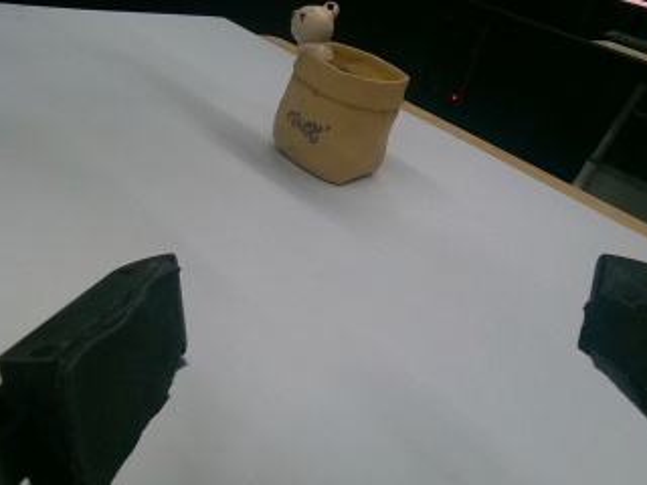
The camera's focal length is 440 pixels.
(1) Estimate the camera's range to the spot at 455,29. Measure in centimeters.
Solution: Approximately 169.5cm.
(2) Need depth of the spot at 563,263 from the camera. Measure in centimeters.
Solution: Depth: 29.5cm.
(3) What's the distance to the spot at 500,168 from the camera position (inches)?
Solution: Depth: 16.2in.
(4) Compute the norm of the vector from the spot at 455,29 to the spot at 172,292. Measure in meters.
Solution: About 1.902m, straight-line.
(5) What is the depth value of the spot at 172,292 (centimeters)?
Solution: The spot at 172,292 sits about 8.4cm away.
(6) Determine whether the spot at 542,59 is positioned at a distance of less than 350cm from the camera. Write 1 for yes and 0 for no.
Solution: 1
